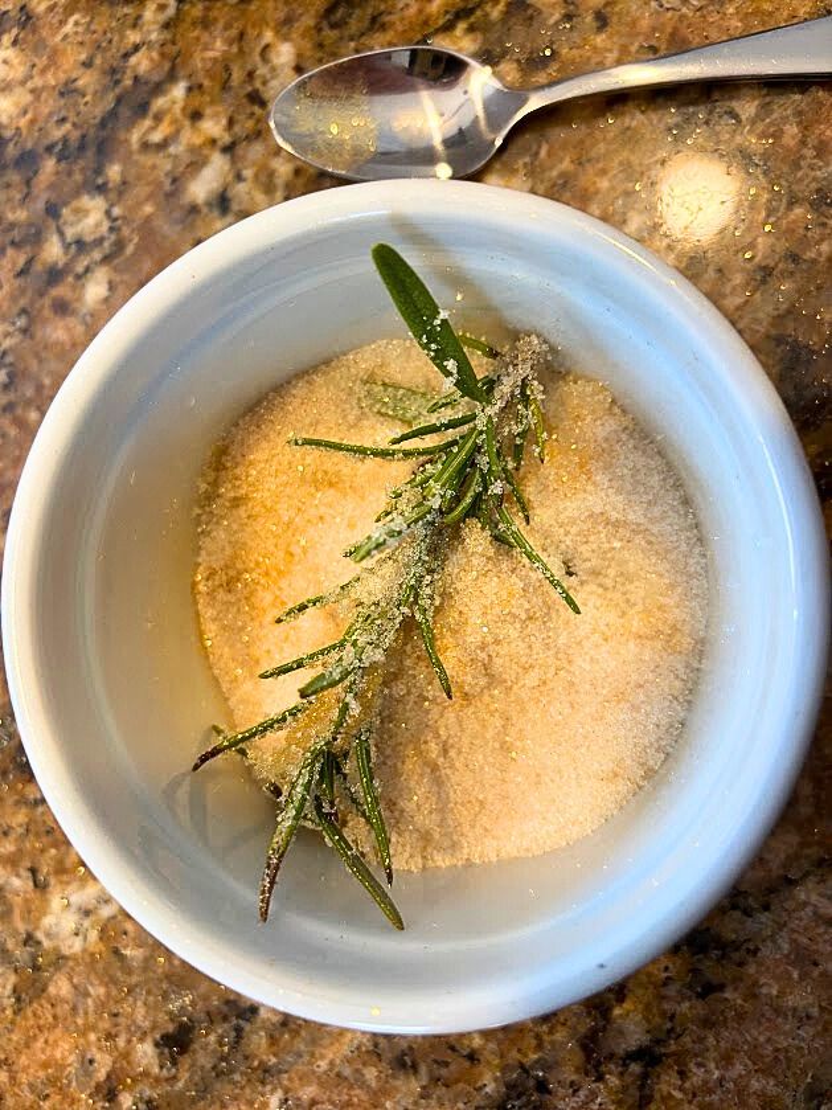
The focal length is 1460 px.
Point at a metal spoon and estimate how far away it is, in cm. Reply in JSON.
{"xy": [480, 111], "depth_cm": 23.1}
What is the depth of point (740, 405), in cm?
19.8
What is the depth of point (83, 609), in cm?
21.4
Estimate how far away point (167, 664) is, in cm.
22.7
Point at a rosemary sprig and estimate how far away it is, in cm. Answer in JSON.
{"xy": [400, 572], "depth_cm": 21.4}
